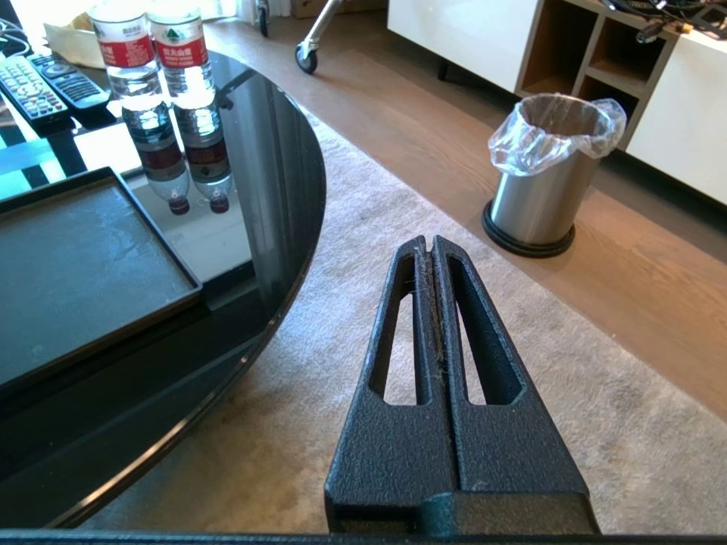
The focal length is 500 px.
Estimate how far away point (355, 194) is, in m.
1.298
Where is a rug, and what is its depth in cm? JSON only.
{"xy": [680, 478], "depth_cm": 85.1}
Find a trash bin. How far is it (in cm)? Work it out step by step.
Position in the image: (532, 213)
Edge pixels: (504, 247), (574, 98)
Size in pixels = √((574 - 504)² + (247 - 98)²) = 165 px
Actual size ≈ 36.1 cm
Depth = focal length · actual size / size in pixels = 500 · 36.1 / 165 = 109.4 cm
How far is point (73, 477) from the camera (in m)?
0.321
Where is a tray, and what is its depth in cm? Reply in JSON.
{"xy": [41, 275], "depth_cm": 44.0}
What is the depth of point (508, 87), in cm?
152.3
